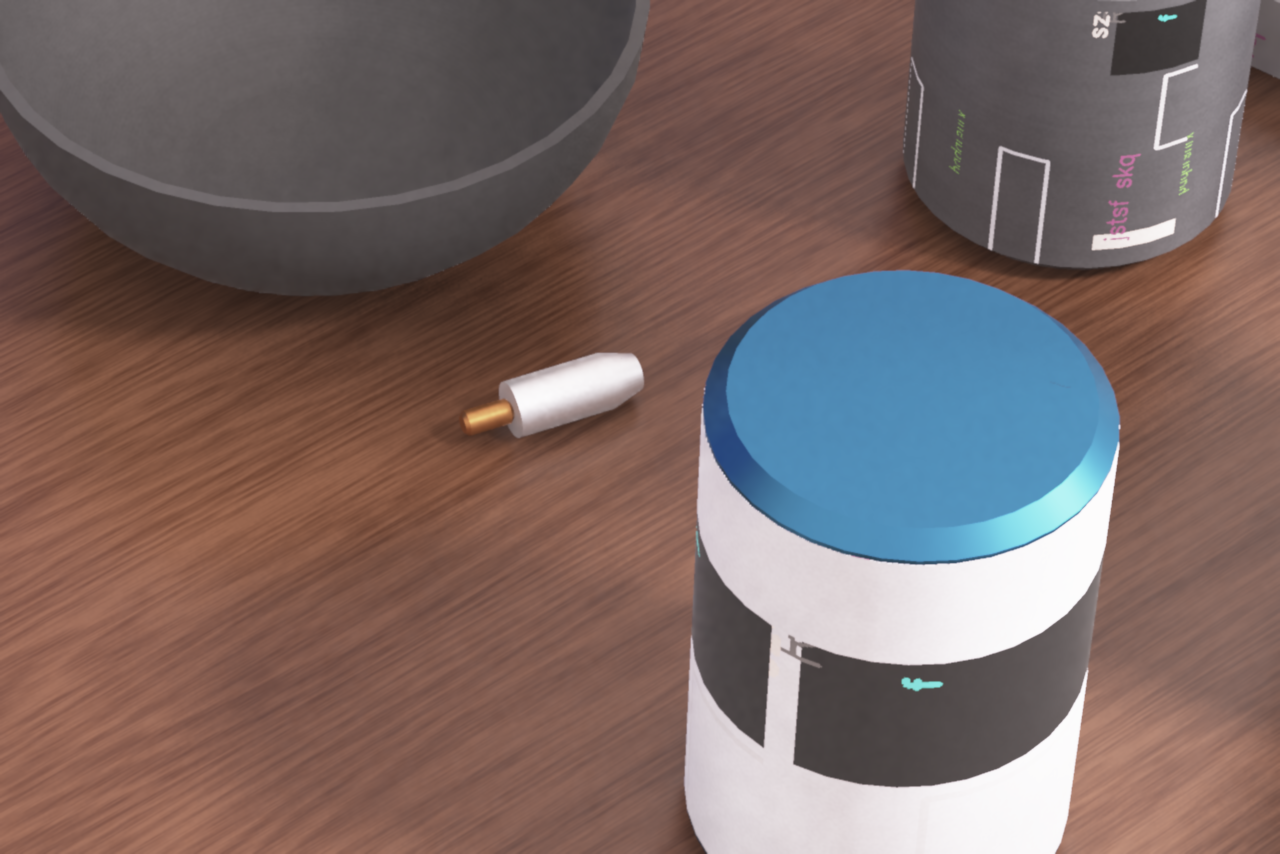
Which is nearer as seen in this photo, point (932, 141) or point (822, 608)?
point (822, 608)

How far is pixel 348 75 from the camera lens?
100.2 cm

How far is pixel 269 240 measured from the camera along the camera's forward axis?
900 millimetres

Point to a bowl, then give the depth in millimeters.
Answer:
[314, 126], 990 millimeters

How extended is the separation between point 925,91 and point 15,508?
216 millimetres

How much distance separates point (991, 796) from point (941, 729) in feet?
0.08

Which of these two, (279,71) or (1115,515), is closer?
(1115,515)

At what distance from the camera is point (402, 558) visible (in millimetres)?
899

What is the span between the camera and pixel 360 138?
3.239 ft

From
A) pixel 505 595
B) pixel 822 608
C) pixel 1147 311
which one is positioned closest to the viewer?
pixel 822 608

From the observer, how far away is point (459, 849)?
0.84 m

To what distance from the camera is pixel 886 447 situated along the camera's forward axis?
768 millimetres

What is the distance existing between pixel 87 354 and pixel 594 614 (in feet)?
0.43

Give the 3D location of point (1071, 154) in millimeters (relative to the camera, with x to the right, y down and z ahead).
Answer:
(92, -58, 937)

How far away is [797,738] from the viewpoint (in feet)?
2.60

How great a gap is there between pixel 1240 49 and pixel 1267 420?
0.08 metres

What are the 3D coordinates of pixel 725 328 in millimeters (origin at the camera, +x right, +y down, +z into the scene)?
(18, -21, 951)

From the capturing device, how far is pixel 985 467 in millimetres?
765

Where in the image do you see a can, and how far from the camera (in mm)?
[895,572], 756 mm
